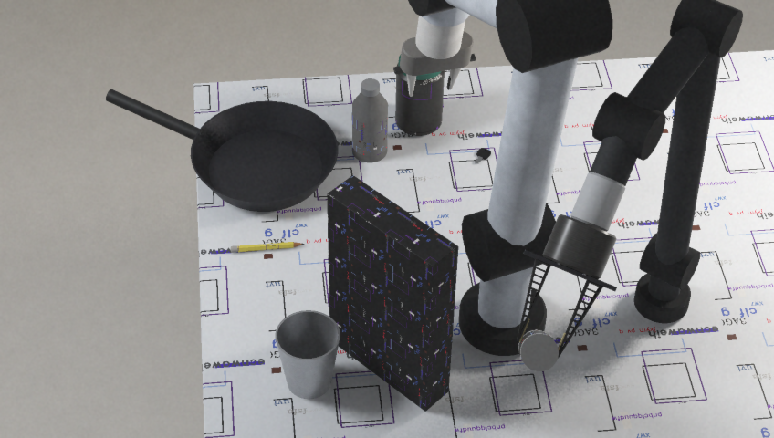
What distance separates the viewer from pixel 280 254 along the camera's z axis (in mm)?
2488

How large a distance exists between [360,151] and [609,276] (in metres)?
0.462

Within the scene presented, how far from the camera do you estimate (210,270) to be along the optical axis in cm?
246.2

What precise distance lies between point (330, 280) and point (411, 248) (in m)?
0.227

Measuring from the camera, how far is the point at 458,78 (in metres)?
2.783

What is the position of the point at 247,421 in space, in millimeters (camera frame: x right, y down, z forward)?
(-198, 288, 2263)

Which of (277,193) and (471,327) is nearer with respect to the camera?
(471,327)

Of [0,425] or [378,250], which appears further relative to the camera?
[0,425]

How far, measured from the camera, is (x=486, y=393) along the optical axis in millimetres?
2303

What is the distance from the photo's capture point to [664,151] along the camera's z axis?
2.661 m

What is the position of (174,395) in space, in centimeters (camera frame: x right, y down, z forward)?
(-44.3, 36.8, 331.7)

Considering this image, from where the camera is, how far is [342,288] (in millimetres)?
2256

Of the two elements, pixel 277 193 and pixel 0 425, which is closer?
pixel 277 193

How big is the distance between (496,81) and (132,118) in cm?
139.3

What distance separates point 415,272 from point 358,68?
6.592 feet

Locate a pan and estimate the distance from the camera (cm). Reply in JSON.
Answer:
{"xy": [254, 151], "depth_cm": 264.3}

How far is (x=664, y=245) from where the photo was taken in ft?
7.539

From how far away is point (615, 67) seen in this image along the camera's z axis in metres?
2.811

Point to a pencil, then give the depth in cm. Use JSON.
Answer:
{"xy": [265, 246], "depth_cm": 248.6}
